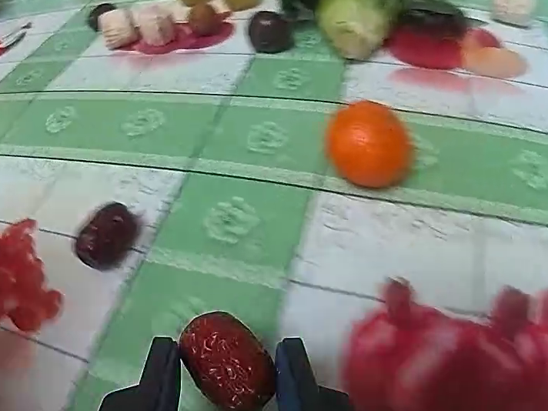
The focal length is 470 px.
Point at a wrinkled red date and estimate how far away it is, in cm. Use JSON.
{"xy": [227, 362], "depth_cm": 11.2}
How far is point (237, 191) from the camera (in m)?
0.198
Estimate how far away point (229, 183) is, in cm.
20.1
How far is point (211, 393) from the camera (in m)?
0.114
